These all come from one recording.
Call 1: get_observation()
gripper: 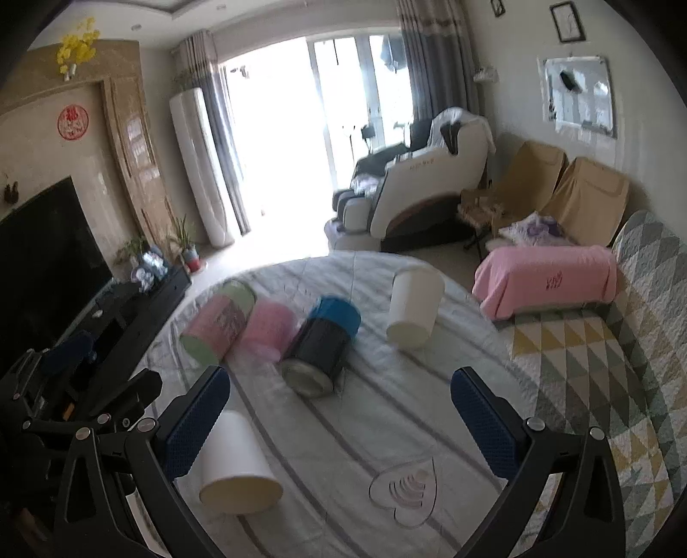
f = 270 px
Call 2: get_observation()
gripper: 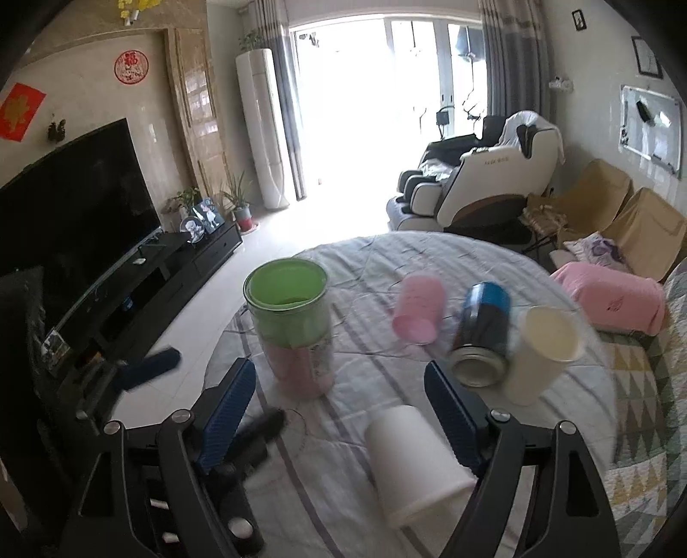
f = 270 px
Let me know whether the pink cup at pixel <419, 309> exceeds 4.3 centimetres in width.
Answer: Yes.
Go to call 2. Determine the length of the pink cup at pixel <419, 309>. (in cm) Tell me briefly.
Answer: About 8.3 centimetres.
